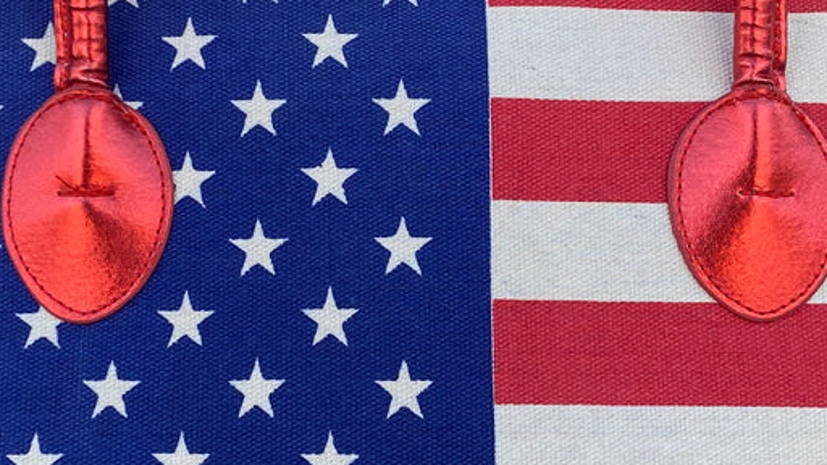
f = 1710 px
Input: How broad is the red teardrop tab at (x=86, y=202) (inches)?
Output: It measures about 2.0 in.
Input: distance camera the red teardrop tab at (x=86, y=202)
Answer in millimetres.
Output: About 501 mm.
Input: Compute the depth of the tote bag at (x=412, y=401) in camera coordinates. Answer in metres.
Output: The camera is 0.516 m from the tote bag at (x=412, y=401).
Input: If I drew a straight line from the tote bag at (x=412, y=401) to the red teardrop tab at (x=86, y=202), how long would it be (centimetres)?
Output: About 11.4 cm.
